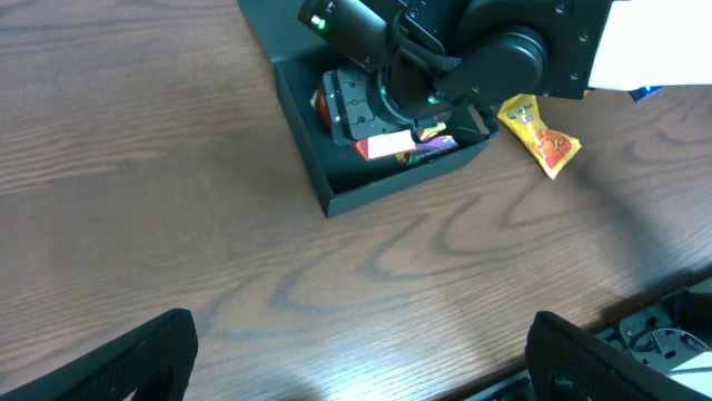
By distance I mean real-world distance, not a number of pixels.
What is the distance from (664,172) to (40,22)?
905 millimetres

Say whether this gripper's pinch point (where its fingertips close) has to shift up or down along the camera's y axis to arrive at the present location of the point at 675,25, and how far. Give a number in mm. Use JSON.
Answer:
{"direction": "up", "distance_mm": 103}

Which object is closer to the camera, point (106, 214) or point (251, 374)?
point (251, 374)

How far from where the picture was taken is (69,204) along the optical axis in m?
0.419

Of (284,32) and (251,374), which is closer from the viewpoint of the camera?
(251,374)

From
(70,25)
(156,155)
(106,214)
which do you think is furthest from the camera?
(70,25)

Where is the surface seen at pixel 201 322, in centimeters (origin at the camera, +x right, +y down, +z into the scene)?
(-17.4, 13.5, 39.9)

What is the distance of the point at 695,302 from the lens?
16.80 inches

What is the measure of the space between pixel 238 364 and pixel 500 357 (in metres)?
0.301

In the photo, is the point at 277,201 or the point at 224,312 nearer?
the point at 224,312

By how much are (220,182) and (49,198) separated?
0.637 feet

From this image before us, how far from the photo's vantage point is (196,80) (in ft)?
1.589

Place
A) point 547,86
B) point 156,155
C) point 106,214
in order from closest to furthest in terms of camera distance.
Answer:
point 547,86, point 106,214, point 156,155

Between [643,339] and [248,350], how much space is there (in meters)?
0.458

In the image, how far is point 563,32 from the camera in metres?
0.161

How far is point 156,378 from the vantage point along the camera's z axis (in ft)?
0.265

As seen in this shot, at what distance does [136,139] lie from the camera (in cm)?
45.1

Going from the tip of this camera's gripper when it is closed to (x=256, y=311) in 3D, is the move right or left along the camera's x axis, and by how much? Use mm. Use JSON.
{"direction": "left", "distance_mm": 115}

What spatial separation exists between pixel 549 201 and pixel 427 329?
244mm

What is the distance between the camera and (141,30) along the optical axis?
0.497 m

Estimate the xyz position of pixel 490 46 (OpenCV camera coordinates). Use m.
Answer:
(0.063, -0.074, 0.173)

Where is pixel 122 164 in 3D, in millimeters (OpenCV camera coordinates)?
(-289, -45, 440)

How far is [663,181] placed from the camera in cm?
52.5

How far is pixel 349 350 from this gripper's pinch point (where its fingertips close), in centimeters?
34.2

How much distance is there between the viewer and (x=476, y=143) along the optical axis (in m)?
0.436

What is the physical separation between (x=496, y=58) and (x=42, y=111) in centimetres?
53.8

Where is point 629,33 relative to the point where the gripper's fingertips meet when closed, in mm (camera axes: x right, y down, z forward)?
(115, -104, 56)
